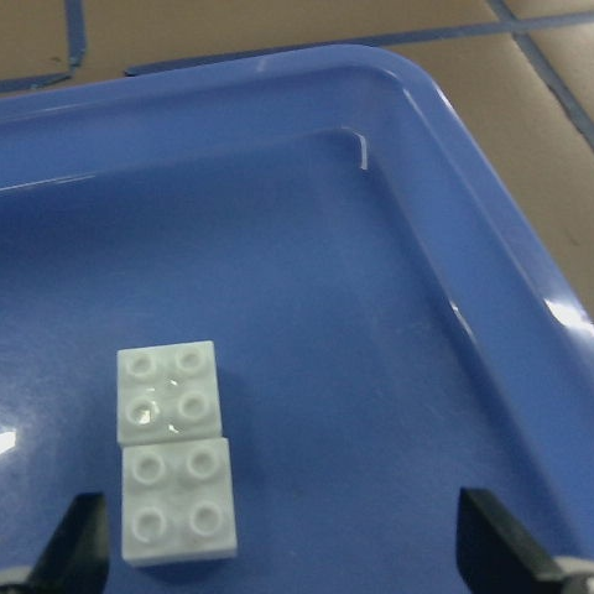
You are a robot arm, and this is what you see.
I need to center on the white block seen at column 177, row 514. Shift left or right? Left.
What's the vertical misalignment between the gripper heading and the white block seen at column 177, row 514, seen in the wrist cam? 0.3 centimetres down.
